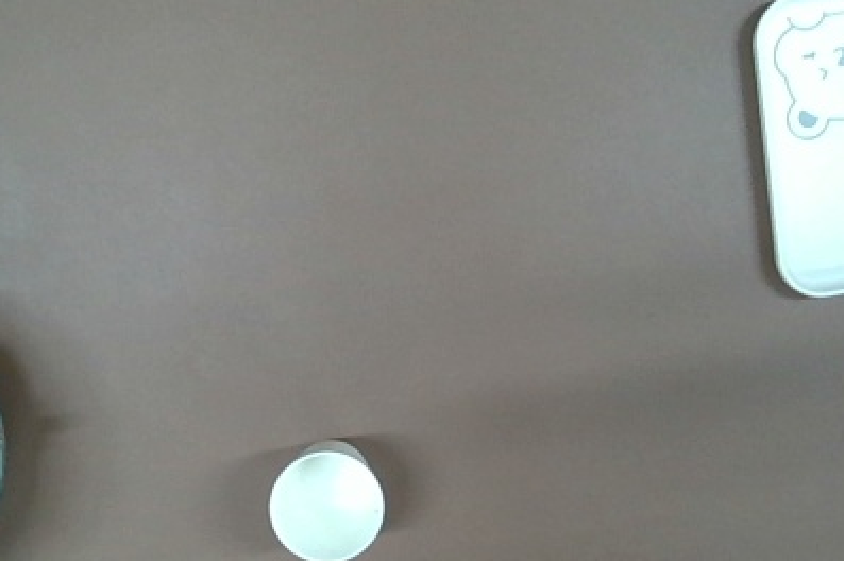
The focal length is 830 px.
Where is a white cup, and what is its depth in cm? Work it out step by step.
Location: (326, 504)
Endpoints: (286, 547), (367, 466)
Span in the image = sqrt((367 - 286)^2 + (547 - 466)^2) = 115 px
True span: about 7.8 cm
Depth = focal length * true span / span in the image = 830 * 7.8 / 115 = 56.3 cm
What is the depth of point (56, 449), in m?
0.633
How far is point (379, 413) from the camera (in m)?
0.631
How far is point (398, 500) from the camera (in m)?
0.639
